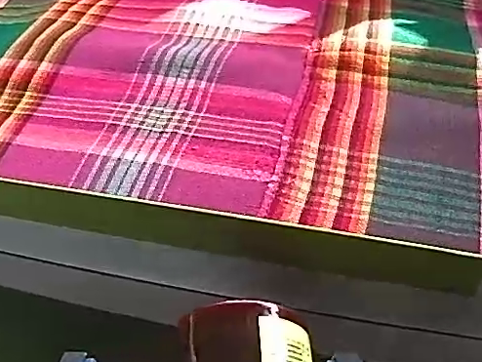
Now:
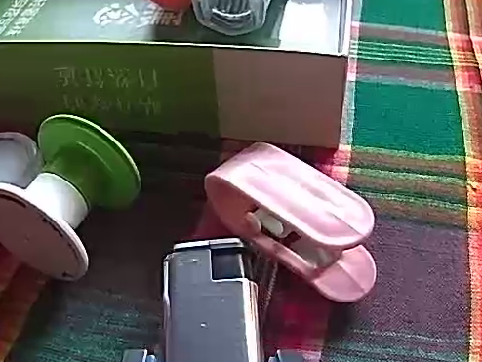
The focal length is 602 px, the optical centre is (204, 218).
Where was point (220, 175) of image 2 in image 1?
out of view
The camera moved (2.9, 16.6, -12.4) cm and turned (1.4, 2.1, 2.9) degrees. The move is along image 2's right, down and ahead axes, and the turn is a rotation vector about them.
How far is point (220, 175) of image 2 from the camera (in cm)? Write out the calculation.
Match in image 1: out of view, so can't triangulate
Estimated depth ≈ 15.1 cm
